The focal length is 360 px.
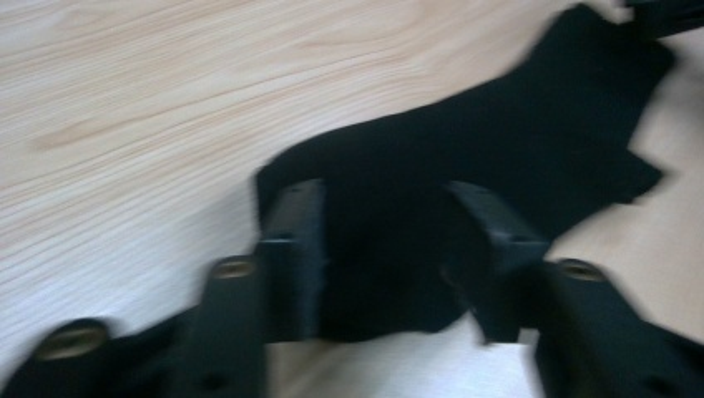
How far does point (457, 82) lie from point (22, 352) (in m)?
0.206

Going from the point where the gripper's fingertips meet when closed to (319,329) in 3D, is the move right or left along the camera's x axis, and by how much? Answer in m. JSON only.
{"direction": "left", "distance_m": 0.020}

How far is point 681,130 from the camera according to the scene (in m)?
0.221

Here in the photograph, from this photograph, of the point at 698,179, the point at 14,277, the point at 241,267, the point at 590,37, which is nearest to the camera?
the point at 241,267

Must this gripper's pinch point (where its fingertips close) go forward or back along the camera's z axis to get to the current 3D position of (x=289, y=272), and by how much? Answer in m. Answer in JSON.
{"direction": "back", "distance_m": 0.041}

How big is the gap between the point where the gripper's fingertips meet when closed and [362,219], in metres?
0.016

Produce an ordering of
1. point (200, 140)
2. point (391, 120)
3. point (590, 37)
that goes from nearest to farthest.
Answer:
point (200, 140) → point (391, 120) → point (590, 37)

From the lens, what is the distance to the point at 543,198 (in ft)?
0.544

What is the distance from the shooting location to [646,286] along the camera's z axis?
15.8 centimetres

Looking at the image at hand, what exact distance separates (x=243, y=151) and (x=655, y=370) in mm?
135

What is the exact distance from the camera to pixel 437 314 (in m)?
0.117

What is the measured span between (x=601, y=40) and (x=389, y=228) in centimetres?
21.4

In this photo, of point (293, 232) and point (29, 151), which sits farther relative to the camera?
point (29, 151)

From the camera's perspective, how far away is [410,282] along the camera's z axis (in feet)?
0.386

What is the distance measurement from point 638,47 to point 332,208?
0.245 m

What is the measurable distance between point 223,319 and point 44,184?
11.0 centimetres

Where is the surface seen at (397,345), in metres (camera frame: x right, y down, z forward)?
(0.015, 0.050, 0.122)

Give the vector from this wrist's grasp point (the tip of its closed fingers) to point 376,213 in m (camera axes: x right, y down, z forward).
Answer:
(-0.001, -0.002, 0.018)

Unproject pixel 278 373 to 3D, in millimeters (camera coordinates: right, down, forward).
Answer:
(-23, 54, 110)

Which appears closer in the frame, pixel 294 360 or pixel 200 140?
pixel 294 360

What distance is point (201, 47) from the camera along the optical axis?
0.167 meters

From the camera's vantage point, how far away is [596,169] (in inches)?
7.10

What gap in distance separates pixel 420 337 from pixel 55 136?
15.1 cm

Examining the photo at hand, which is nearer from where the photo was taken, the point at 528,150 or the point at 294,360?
the point at 294,360

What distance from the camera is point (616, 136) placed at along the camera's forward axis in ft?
0.650

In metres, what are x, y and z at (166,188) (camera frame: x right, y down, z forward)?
(-0.068, -0.004, 0.131)

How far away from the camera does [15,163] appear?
12.3 centimetres
